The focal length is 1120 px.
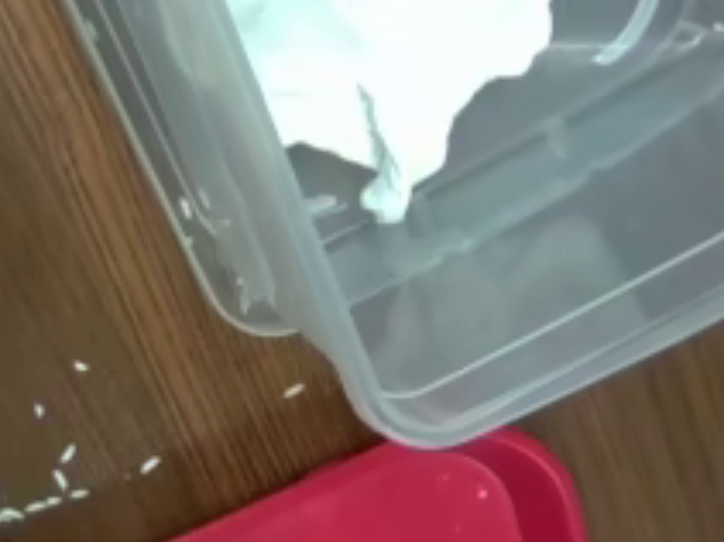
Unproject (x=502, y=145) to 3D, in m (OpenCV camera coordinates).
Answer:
(0.038, -0.036, 0.341)

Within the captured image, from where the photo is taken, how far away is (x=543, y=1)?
321 mm

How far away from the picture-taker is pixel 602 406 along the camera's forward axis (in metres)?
0.39

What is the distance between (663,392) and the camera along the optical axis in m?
0.40

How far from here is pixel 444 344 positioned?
0.26m

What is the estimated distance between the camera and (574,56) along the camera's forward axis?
345 mm

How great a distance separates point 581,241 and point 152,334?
0.381ft

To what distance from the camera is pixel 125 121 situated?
0.963ft

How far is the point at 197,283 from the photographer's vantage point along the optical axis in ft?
1.03

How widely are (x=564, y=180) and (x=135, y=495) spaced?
155 millimetres

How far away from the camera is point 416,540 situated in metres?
0.36

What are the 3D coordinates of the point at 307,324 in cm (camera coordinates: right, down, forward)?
(-1.3, 1.1, 24.1)

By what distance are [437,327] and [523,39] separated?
0.293 feet

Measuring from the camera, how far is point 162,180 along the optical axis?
0.30 metres

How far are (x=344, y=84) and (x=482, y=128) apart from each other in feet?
0.18

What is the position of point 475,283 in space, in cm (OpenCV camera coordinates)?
(2.8, 0.3, 31.5)
